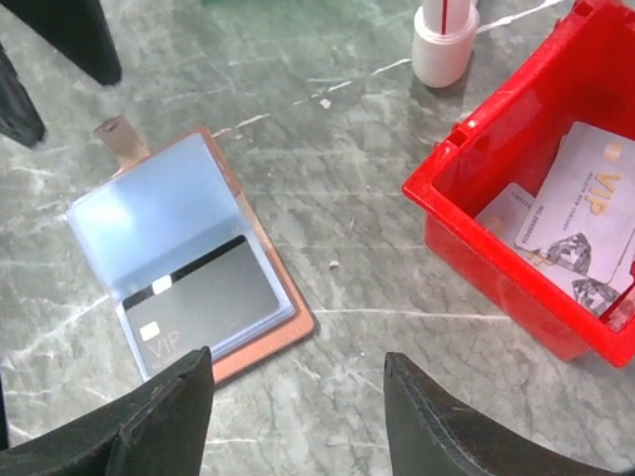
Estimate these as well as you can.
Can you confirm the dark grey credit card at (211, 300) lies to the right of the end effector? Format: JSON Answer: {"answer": false}
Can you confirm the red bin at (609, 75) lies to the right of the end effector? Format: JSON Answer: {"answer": true}
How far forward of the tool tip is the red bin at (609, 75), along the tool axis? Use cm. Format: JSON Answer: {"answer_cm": 22.0}
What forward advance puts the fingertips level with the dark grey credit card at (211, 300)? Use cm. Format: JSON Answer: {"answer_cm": 12.2}
